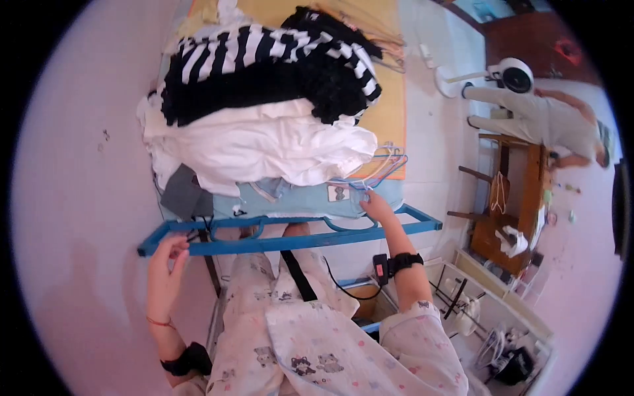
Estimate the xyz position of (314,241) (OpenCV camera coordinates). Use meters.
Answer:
(-0.012, 0.097, 0.624)

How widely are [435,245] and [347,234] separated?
1.690m

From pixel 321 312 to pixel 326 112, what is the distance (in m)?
0.538

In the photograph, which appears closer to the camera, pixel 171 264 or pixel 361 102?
pixel 171 264

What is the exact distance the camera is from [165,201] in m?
0.662

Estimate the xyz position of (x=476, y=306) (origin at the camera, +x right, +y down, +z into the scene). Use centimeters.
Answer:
(127.4, 77.6, 112.4)

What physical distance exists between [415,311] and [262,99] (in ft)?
2.017

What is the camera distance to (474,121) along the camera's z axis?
148.7 cm

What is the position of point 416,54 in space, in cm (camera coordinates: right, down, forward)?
(79.3, -126.7, 113.5)

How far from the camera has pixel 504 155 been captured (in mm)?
1636

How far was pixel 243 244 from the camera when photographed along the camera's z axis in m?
0.561

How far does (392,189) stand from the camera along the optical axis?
844 millimetres

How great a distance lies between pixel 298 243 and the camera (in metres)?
0.608

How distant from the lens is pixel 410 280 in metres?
0.359

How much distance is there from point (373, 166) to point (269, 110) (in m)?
0.499

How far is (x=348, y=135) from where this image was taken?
0.695 m

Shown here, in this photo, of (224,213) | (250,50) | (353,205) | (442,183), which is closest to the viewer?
(250,50)

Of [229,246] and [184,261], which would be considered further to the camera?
[229,246]

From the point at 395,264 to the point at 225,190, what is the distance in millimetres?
602

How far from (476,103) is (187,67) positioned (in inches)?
94.24

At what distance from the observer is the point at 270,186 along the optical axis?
2.349ft

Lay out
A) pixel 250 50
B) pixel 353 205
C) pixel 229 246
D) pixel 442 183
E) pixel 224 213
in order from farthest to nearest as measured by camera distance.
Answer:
1. pixel 442 183
2. pixel 353 205
3. pixel 224 213
4. pixel 229 246
5. pixel 250 50
